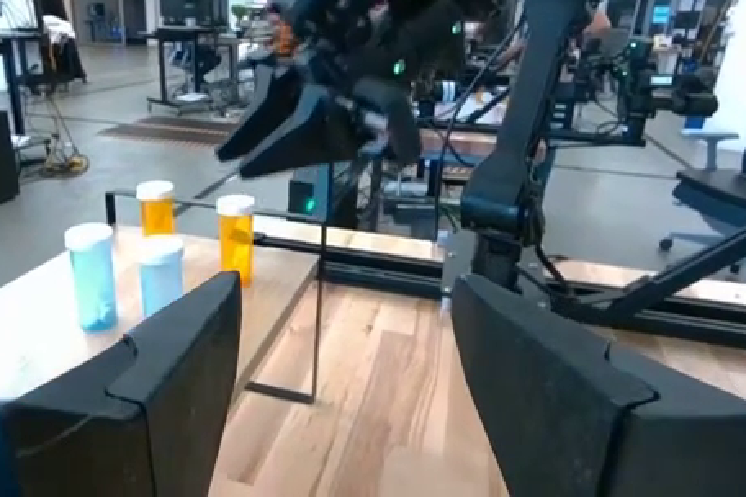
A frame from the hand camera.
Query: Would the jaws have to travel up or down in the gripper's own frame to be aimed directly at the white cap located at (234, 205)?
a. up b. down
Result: b.
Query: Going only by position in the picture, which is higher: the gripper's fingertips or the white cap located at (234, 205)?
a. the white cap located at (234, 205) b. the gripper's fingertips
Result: a.
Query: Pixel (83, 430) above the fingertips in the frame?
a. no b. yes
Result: a.
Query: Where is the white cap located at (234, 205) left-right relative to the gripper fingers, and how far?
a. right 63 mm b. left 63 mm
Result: b.
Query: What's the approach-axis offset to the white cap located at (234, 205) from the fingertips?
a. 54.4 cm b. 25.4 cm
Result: b.
